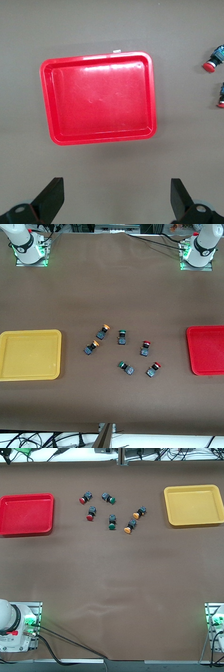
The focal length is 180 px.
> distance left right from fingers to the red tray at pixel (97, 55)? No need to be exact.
8 cm left
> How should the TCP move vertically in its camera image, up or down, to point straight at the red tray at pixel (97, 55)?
up
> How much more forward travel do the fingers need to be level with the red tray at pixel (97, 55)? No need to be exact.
38 cm
